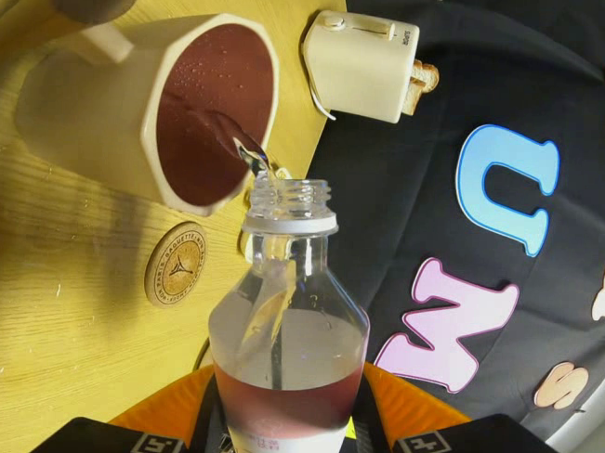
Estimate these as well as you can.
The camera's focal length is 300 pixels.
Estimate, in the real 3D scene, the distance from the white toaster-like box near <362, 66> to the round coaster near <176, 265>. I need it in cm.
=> 36cm.
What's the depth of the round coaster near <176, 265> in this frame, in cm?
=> 25cm.
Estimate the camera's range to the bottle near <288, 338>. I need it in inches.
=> 4in.
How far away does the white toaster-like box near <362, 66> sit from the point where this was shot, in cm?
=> 35cm.
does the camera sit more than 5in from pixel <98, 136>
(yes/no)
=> No.
